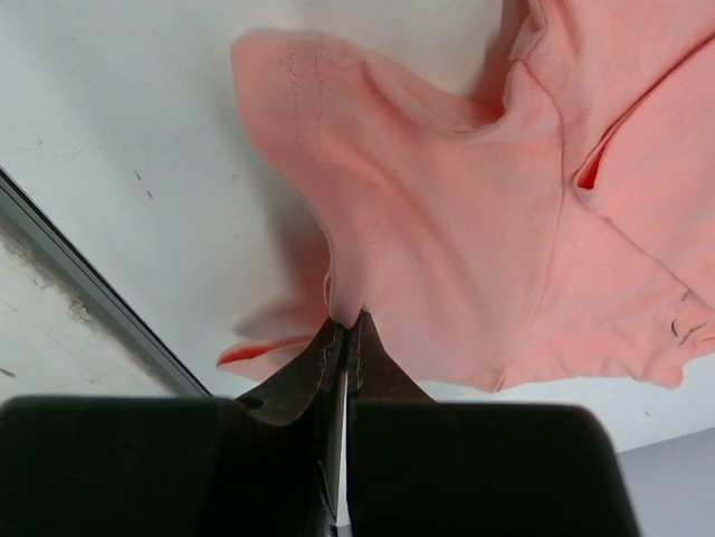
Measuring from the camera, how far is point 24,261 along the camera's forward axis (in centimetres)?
14.6

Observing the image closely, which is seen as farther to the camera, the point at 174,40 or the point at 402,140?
the point at 402,140

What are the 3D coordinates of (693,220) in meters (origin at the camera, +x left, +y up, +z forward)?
(-0.149, 0.021, 0.198)

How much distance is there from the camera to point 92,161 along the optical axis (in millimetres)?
129

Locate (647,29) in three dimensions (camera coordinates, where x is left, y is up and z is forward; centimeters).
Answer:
(-8.1, 6.9, 12.6)

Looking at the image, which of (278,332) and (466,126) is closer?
(466,126)

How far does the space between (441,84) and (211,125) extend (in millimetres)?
69

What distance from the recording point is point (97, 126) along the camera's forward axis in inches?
4.78

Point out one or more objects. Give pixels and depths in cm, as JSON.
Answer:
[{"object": "salmon-pink t-shirt", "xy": [469, 223], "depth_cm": 17.2}]

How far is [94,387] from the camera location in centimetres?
20.3

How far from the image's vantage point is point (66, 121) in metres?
0.12

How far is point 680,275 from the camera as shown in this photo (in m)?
0.23

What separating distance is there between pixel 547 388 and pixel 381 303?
0.618 ft

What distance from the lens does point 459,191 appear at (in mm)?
159

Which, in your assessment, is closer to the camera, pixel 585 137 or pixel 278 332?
pixel 585 137

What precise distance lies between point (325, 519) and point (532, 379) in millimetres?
233

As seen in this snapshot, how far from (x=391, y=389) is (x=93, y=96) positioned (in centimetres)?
10.8

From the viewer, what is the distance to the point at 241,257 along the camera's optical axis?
16.9 centimetres
